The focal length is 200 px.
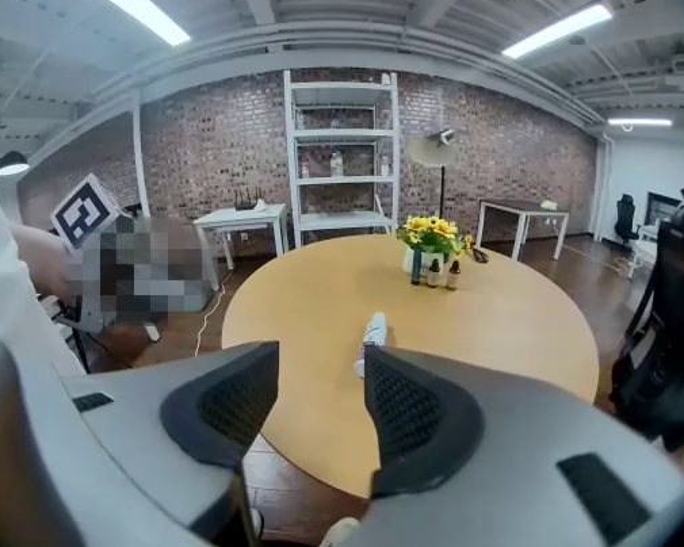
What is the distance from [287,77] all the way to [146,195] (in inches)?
99.30

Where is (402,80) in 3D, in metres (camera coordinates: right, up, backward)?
(0.820, 2.341, -1.819)

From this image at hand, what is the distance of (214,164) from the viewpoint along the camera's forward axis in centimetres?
201.4

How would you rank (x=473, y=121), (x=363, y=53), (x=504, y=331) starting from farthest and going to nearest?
(x=473, y=121)
(x=363, y=53)
(x=504, y=331)

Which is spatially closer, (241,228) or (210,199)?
(241,228)

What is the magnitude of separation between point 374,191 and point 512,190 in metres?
2.409

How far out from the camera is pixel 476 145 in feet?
7.433

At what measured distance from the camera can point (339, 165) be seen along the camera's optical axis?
1752mm

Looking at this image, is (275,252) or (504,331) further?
(275,252)

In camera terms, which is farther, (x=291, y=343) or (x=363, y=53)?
(x=363, y=53)

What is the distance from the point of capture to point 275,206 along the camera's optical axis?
6.667 feet

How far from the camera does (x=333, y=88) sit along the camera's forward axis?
1351 millimetres

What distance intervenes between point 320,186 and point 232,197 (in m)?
1.137

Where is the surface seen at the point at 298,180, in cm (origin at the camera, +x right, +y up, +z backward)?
(-37.9, 81.6, -164.7)

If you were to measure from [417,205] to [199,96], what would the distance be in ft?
10.470

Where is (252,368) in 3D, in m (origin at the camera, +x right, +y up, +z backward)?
(-0.038, -0.043, -0.083)

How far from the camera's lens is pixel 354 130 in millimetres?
1512

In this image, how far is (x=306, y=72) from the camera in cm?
167.5

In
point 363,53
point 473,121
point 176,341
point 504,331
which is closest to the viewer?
point 504,331

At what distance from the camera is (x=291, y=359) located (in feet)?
1.180

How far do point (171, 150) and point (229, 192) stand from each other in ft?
3.414

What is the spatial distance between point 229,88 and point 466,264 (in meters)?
2.953

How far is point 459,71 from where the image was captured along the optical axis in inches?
68.84
